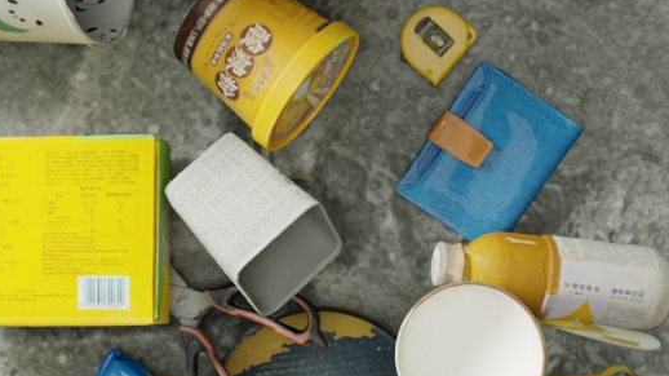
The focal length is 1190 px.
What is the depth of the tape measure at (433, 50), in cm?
98.8
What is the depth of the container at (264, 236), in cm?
96.7
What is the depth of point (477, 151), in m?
0.967
